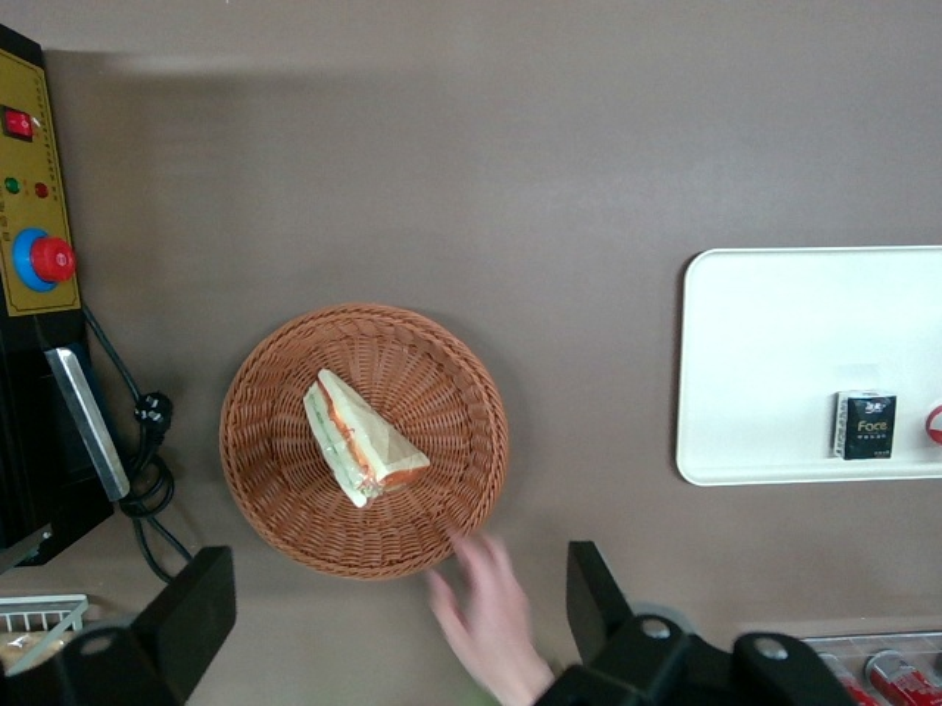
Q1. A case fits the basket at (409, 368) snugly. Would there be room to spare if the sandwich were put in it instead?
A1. Yes

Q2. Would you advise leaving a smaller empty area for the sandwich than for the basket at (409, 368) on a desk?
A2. Yes

